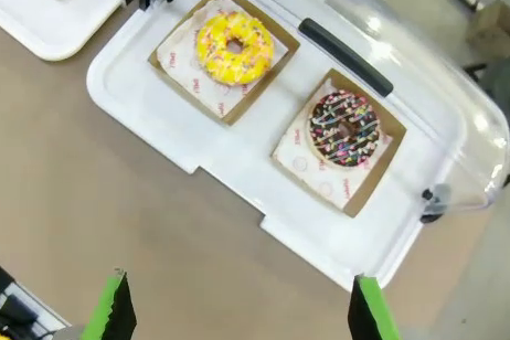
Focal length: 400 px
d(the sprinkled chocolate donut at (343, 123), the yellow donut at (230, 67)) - 15.4 cm
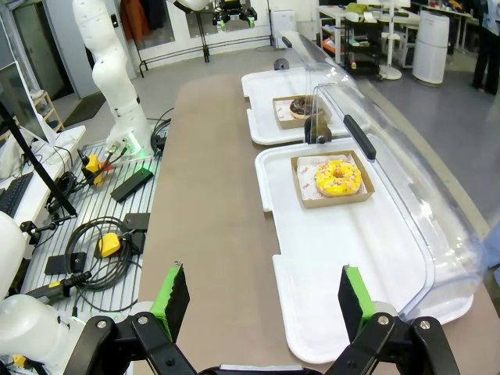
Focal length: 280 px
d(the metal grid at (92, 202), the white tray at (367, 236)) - 84.1 cm
